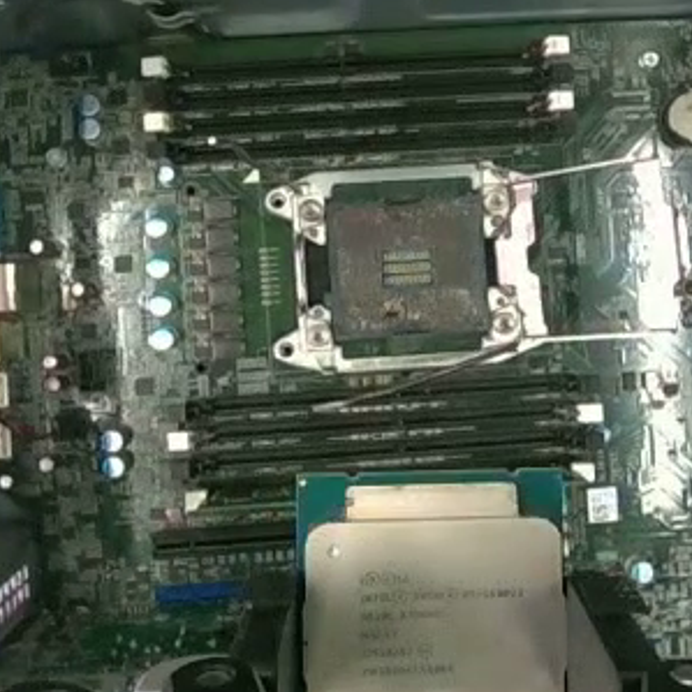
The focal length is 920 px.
What distance separates the motherboard from the camera? Give it in cm.
Answer:
34.8 centimeters
What distance separates the square processor socket located at (415,278) from the camera? Give it in cm.
Answer:
34.7 centimeters
Do you know how wide the square processor socket located at (415,278) is? Give it in cm.
Answer:
8.8 centimeters
